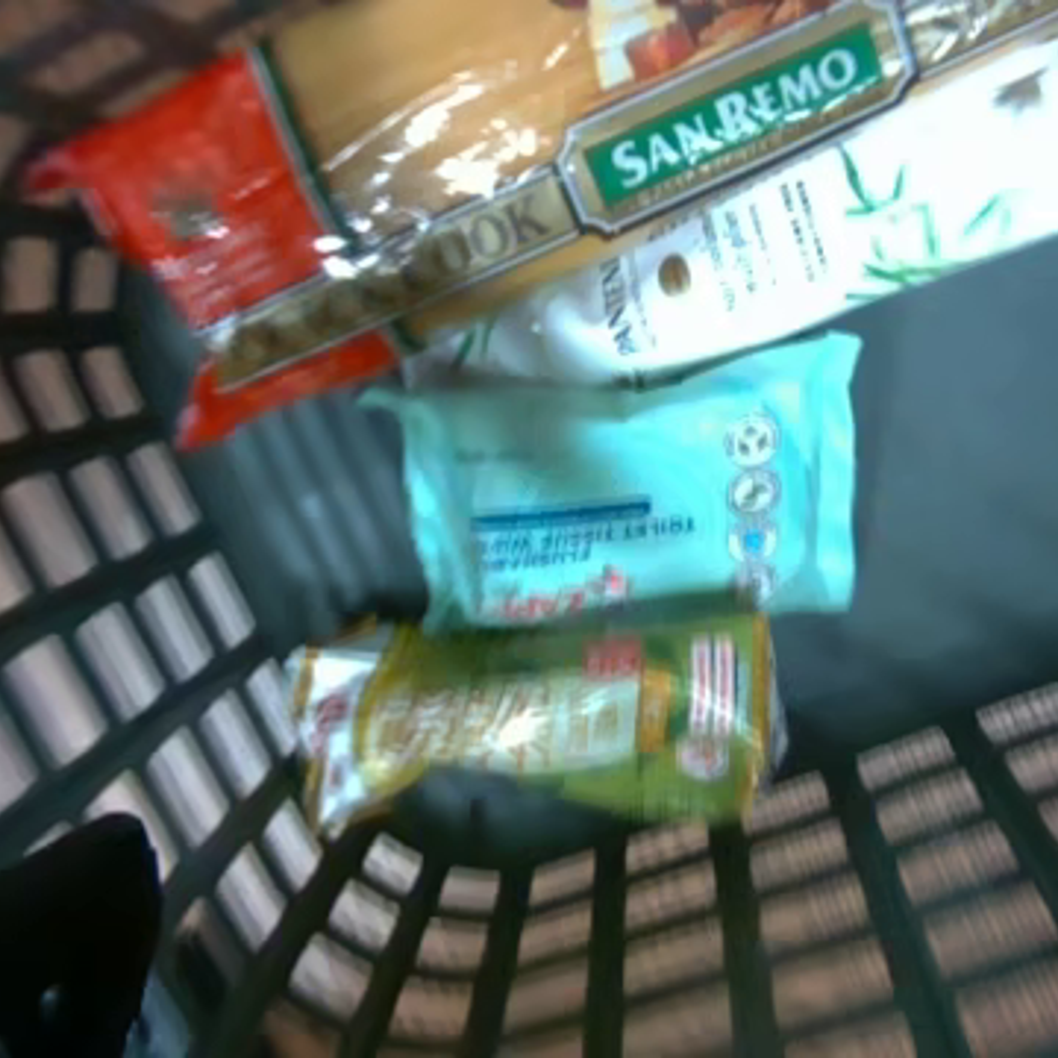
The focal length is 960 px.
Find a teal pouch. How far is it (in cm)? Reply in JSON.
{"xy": [601, 498], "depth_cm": 25.2}
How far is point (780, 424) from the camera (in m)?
0.25
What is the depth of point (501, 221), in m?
0.22
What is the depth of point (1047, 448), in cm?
27.0
